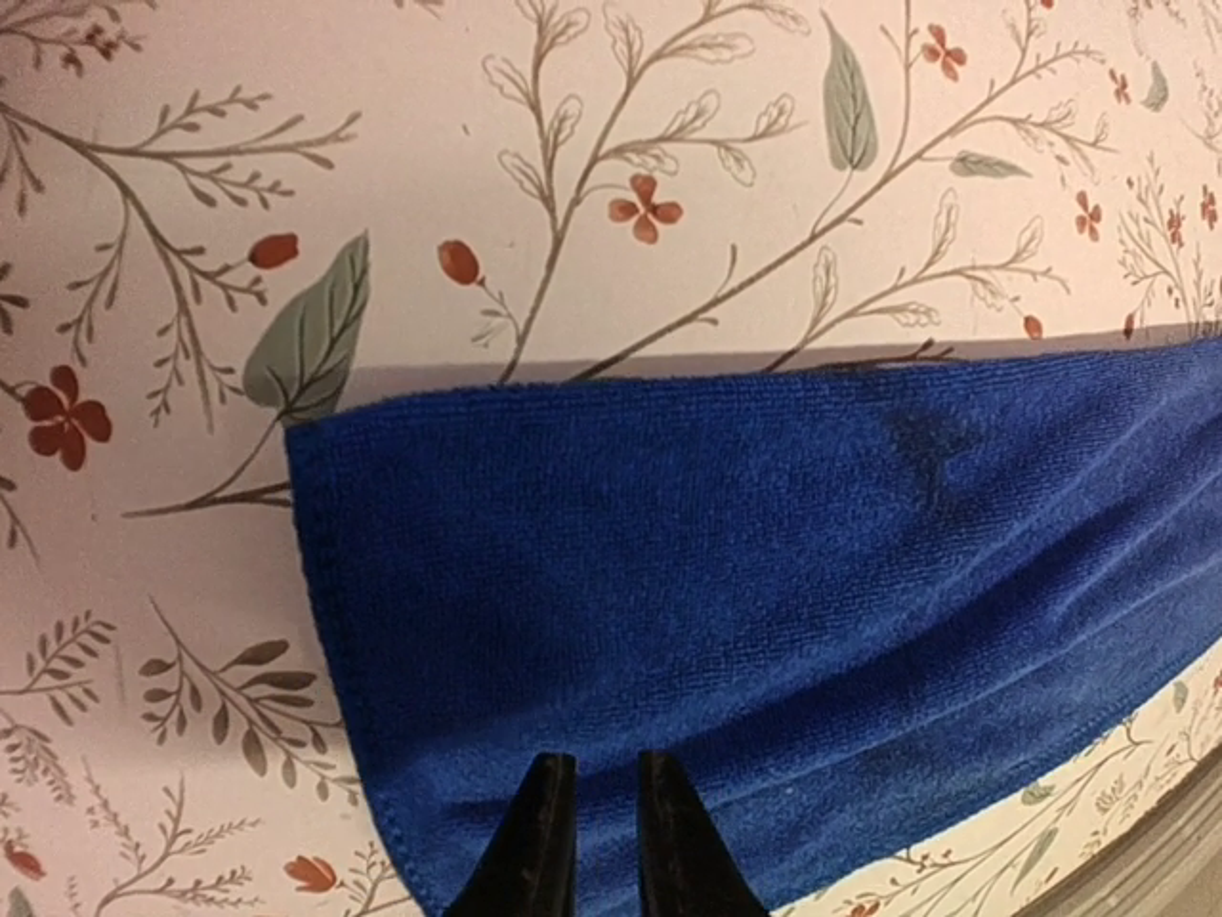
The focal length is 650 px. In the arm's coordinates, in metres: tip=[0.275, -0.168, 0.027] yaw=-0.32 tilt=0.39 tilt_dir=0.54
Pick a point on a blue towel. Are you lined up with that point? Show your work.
Blue towel: at (871, 593)
Going straight down, the gripper lands at: (576, 707)
Gap right in the picture ≈ 0.064 m
Gap up in the picture ≈ 0.016 m
Picture right, in the arm's axes = (cos(yaw), sin(yaw)) = (cos(-0.32), sin(-0.32)) = (0.949, -0.315)
Picture up, in the arm's axes = (-sin(yaw), cos(yaw)) = (0.315, 0.949)
Move = gap right × picture right + gap up × picture up = 0.064 × (0.949, -0.315) + 0.016 × (0.315, 0.949) = (0.066, -0.005) m
Target = tip + move = (0.275, -0.168) + (0.066, -0.005) = (0.341, -0.173) m
Length of the move = √(0.066² + (-0.005)²) = 0.066 m
Lined up (within 0.02 m)? 0.066 ≥ 0.02, so no
